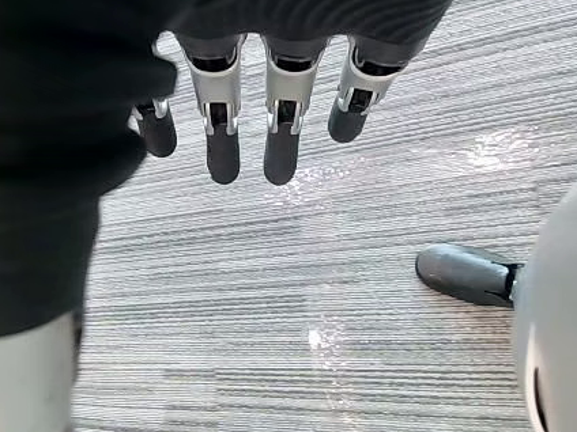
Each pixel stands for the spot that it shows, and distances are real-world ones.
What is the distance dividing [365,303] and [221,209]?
26.5 centimetres

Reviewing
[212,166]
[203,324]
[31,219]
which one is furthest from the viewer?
[203,324]

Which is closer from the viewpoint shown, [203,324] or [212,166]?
[212,166]

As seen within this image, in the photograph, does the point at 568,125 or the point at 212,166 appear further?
the point at 568,125

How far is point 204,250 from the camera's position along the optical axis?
67.4 cm

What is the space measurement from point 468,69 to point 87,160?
2.017ft

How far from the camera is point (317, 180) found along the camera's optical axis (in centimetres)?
62.2

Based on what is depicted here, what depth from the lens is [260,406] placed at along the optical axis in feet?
2.052

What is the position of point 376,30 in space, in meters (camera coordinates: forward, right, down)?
(0.077, 0.016, -0.035)

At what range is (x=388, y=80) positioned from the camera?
0.132 m

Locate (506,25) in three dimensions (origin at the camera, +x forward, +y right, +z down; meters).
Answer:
(0.560, 0.288, -0.255)

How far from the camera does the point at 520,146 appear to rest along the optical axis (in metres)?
0.543

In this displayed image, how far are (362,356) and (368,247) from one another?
0.149m

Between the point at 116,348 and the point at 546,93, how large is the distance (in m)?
0.757

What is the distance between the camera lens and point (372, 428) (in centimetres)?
57.6

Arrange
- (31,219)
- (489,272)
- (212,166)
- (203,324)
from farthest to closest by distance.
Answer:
(203,324) → (489,272) → (212,166) → (31,219)

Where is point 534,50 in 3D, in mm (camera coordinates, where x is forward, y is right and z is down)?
(548, 314, -214)

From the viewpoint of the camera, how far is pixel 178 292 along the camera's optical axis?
0.684 m

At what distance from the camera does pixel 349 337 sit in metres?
0.593

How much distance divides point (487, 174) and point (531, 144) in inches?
2.41

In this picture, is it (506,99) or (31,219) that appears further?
(506,99)

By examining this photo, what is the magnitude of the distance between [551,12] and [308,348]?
1.812 feet

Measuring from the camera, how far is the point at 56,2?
0.039 m
